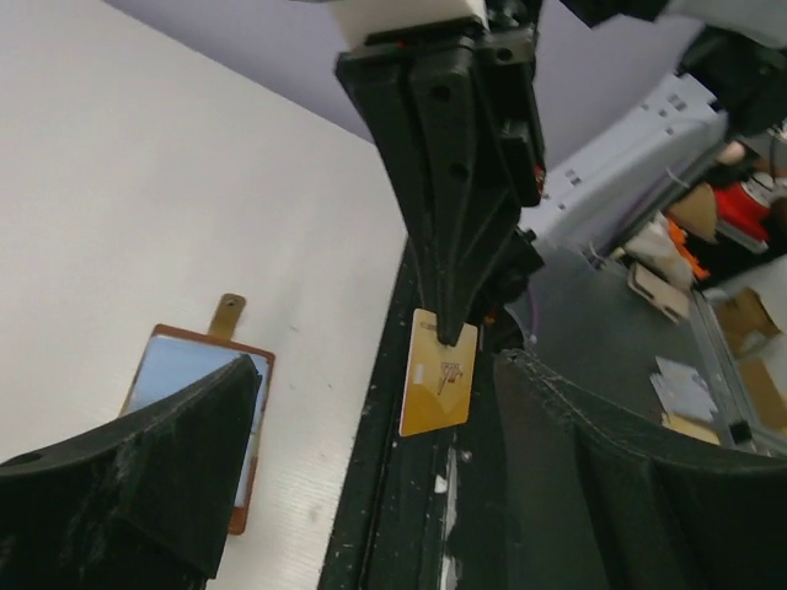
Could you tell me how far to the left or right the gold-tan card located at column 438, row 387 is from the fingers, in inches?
1.0 in to the right.
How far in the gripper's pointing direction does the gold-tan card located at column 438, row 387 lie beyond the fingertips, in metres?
Approx. 0.033 m.
